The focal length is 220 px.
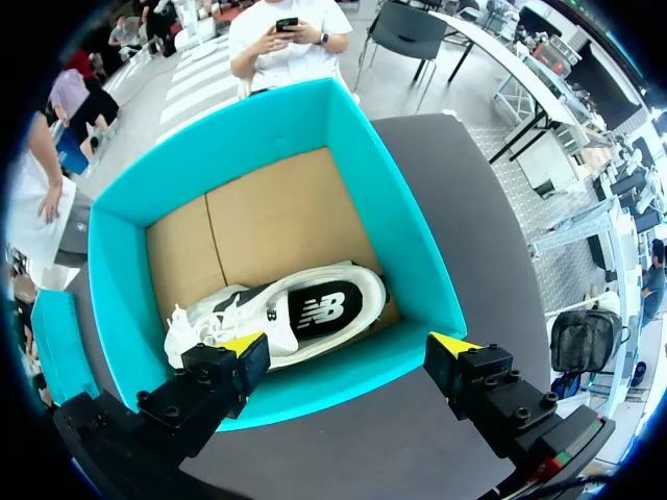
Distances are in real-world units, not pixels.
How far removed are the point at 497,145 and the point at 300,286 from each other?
80.19 inches

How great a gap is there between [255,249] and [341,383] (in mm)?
207

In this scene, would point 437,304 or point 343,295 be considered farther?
point 343,295

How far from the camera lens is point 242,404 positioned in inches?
2.85

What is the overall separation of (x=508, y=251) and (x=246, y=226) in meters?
0.448

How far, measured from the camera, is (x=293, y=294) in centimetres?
23.4

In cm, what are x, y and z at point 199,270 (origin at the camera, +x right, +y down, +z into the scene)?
(-21.6, 2.0, 26.7)

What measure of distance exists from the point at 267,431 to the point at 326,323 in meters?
0.217

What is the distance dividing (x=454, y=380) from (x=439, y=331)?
4.69 inches

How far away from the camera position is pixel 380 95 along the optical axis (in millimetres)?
1345

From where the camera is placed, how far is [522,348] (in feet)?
0.988

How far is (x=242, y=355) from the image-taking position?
0.079 m

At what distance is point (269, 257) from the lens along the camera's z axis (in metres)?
0.282

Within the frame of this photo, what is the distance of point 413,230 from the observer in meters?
0.180

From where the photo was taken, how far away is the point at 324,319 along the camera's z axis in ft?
0.770

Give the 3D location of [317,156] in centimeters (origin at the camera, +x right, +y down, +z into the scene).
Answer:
(-4.8, -15.4, 31.4)

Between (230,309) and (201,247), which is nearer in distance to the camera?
(230,309)

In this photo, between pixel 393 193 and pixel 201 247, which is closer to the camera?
pixel 393 193

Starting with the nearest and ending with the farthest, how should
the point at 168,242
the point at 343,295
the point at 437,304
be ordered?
the point at 437,304 < the point at 343,295 < the point at 168,242

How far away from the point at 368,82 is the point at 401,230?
180.3 cm

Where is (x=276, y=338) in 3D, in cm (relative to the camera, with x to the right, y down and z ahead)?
(-6.1, 7.0, 17.2)

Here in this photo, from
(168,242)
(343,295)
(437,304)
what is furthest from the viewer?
(168,242)

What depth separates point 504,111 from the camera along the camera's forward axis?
154.3 cm
